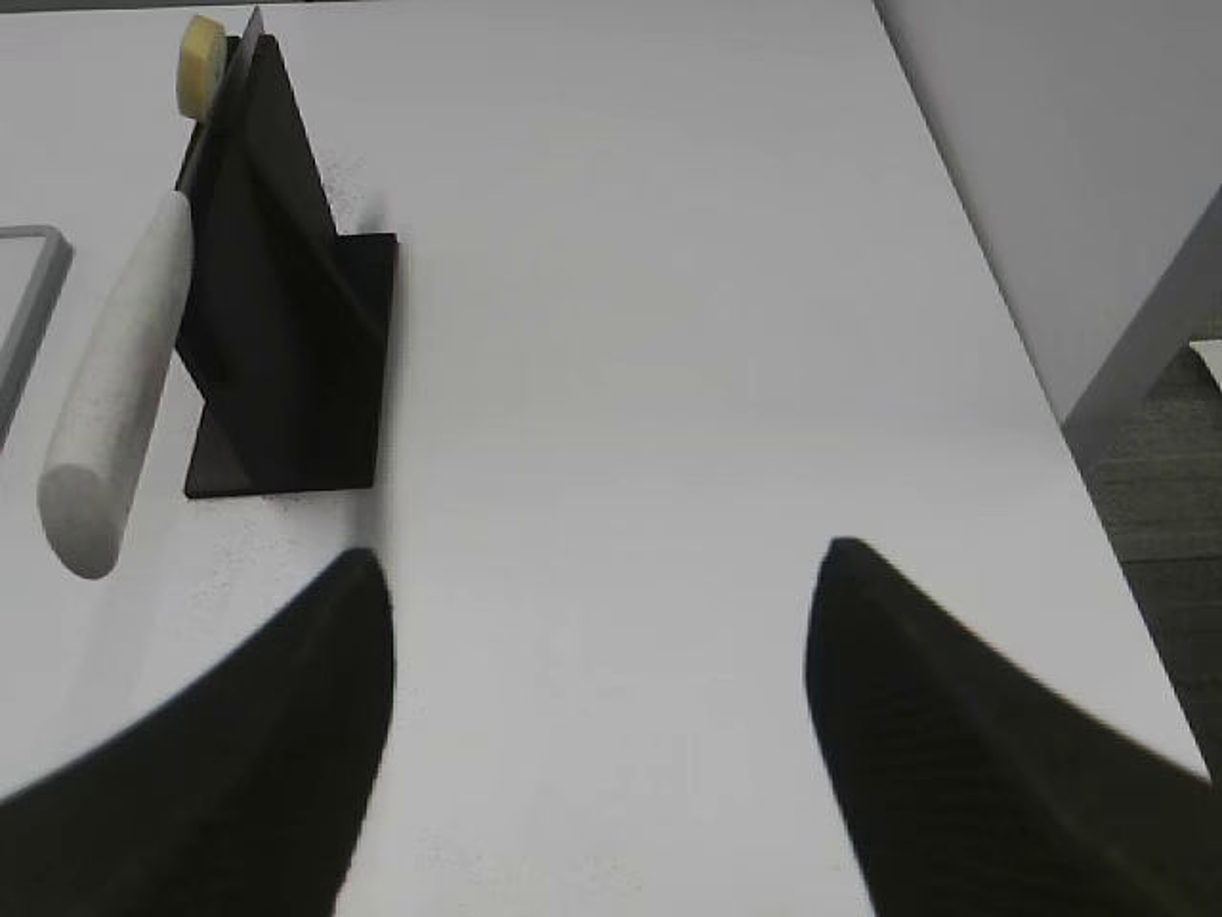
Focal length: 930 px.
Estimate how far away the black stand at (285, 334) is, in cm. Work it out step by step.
Actual size ≈ 18.2 cm
Edge pixels: (284, 491), (289, 82)
Size in the image = √((289 - 284)² + (491 - 82)²) = 409 px
Depth = focal length · actual size / size in the image = 930 · 18.2 / 409 = 41.4 cm
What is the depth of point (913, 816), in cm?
8.6
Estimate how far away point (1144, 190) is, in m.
0.370
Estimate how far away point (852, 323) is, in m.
0.467
